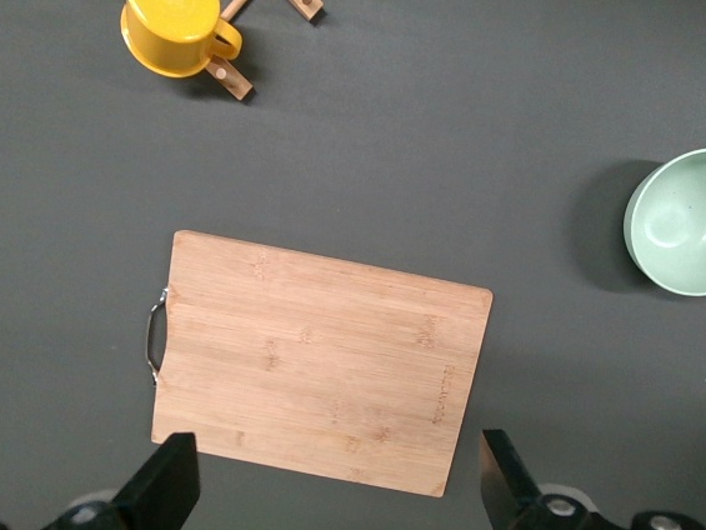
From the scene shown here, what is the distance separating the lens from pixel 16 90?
1.650ft

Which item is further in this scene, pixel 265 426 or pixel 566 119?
pixel 265 426

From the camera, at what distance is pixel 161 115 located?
1.637 ft

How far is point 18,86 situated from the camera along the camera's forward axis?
50.2 centimetres

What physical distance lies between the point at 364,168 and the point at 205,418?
321 millimetres

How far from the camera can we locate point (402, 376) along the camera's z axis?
0.514 meters

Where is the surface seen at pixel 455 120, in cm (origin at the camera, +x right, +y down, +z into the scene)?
(10.3, -14.4, 48.4)

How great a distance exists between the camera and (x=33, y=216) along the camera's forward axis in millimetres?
520

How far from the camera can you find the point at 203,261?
0.506 m

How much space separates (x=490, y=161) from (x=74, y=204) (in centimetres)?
43.3

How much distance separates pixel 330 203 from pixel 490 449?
1.282 feet

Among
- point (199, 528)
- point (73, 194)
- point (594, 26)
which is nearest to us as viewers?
point (594, 26)

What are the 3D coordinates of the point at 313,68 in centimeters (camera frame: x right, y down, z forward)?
(-3.9, -19.4, 48.5)

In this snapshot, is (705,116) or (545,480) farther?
(545,480)

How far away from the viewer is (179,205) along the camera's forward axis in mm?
511

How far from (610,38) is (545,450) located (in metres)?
0.435

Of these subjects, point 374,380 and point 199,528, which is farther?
point 199,528

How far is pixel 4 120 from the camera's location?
0.507 metres

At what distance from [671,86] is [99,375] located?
2.203 ft

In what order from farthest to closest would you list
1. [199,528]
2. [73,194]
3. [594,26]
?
[199,528] > [73,194] > [594,26]

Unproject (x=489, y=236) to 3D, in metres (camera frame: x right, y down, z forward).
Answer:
(0.141, -0.029, 0.498)

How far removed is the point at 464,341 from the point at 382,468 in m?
0.172

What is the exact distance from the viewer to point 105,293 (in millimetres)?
528
